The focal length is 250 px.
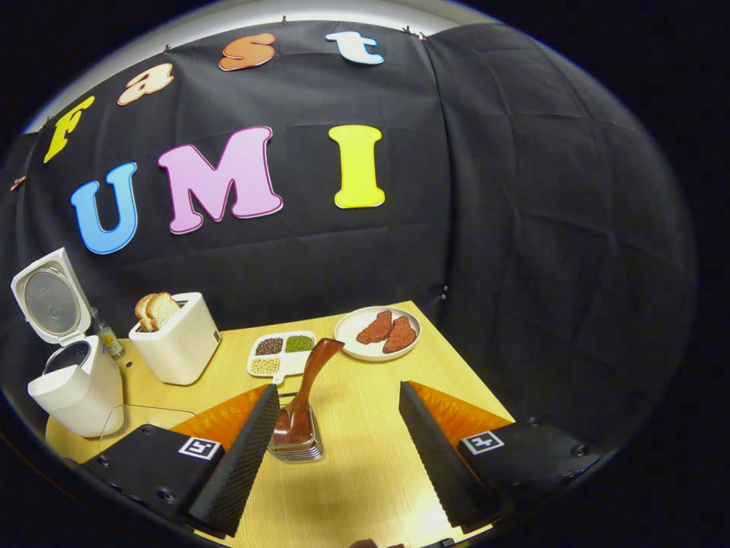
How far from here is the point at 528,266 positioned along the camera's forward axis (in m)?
0.615

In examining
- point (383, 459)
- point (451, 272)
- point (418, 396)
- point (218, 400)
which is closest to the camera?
point (418, 396)

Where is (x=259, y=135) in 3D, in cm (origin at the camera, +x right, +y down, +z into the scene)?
(-28.6, -45.7, 55.2)

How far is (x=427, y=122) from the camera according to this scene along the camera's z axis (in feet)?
2.221

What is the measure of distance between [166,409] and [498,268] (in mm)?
985

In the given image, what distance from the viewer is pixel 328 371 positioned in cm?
45.0

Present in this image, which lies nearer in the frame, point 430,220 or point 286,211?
point 286,211

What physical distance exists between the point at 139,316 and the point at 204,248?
32.7cm

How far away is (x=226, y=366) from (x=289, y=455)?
1.057ft

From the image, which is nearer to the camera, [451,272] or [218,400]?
[218,400]

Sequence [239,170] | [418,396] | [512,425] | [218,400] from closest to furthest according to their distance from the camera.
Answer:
[512,425] < [418,396] < [218,400] < [239,170]

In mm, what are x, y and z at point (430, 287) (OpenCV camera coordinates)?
(246, 55, 889)

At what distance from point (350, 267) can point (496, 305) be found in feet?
1.679

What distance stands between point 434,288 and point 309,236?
505 mm

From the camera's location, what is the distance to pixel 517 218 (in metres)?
0.614

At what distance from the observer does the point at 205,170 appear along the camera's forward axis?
535 millimetres

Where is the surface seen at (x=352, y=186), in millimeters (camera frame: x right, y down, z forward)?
(-31, -295, 683)

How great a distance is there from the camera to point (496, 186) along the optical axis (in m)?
0.641

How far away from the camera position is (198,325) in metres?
0.457

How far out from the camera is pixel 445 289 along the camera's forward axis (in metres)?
0.920

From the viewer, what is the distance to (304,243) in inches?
27.49

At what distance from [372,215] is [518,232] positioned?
45.7 cm
